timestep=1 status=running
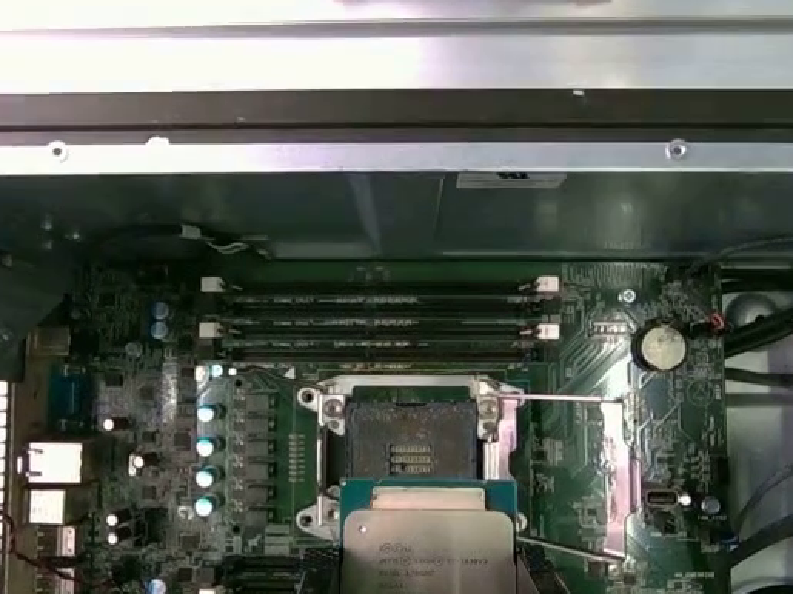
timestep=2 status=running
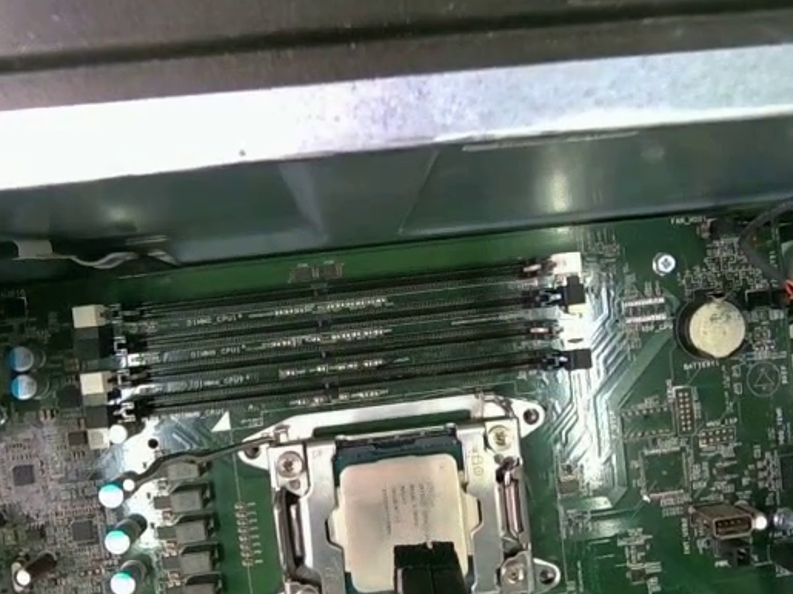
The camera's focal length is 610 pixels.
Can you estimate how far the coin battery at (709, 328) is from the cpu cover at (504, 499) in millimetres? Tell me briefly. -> 90 millimetres or so.
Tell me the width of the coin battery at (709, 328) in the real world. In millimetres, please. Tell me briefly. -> Roughly 22 millimetres.
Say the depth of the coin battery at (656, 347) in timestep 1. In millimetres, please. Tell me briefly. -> Around 273 millimetres.
